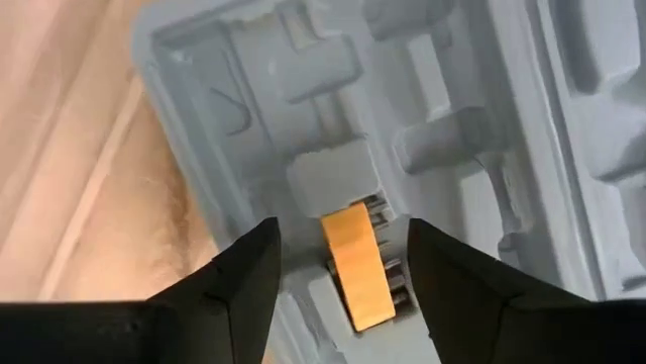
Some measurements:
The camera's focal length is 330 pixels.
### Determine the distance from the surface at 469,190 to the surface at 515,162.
I get 2.0 cm.

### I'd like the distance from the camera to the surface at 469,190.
It's roughly 12.6 cm from the lens.

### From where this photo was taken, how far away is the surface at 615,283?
The camera is 13.3 cm from the surface at 615,283.

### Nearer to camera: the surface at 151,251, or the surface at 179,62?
The surface at 179,62, by the look of it.

